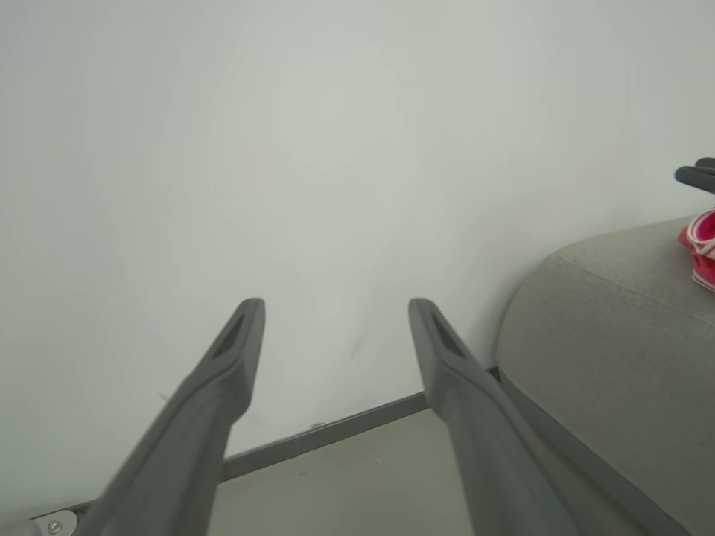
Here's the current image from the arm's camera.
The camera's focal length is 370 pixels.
**In this image, is the grey seat located at column 613, row 336 over 0.2 metres away from the camera? Write 1 for yes and 0 for no.**
1

**Which is closer: pixel column 587, row 441, pixel column 79, row 295? Use a full sentence.**
Between pixel column 79, row 295 and pixel column 587, row 441, the nearer to the camera turns out to be pixel column 79, row 295.

**Which is at a greater distance from the camera, pixel column 558, row 348 or pixel column 327, row 53? Use a full sentence.**
Between pixel column 558, row 348 and pixel column 327, row 53, the more distant from the lens is pixel column 558, row 348.

**Find the distance between pixel column 675, row 341 and the camera. Use a full sentence.**
The distance between the lens and pixel column 675, row 341 is 0.404 metres.

**How far is pixel column 99, row 382 from where the picture was taken? Use a full sentence.**
From the look of it, pixel column 99, row 382 is 0.405 metres from the camera.

**Camera distance of pixel column 471, row 247? Use a full sentence.**
Pixel column 471, row 247 has a depth from the camera of 0.567 metres.

